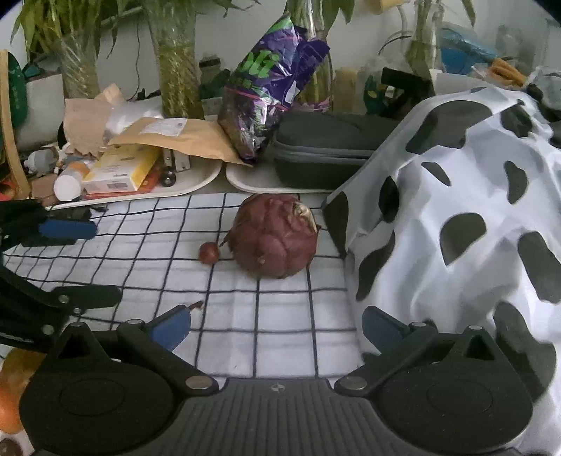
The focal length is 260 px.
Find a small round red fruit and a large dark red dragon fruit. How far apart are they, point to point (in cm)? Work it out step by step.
Small round red fruit: at (209, 253), depth ≈ 24.6 cm
Large dark red dragon fruit: at (275, 237), depth ≈ 20.1 cm
Difference in the image plane ≈ 6.5 cm
Depth difference = 24.6 - 20.1 = 4.5 cm
Total distance = √(difference in the image plane² + depth difference²) = √(6.5² + 4.5²) = 7.9 cm
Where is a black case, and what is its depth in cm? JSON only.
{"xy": [326, 151], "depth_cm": 26.9}
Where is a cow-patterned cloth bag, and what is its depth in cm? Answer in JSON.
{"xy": [456, 218], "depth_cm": 17.6}
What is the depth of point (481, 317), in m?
0.131
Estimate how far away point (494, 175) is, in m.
0.180
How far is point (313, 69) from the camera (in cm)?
32.2
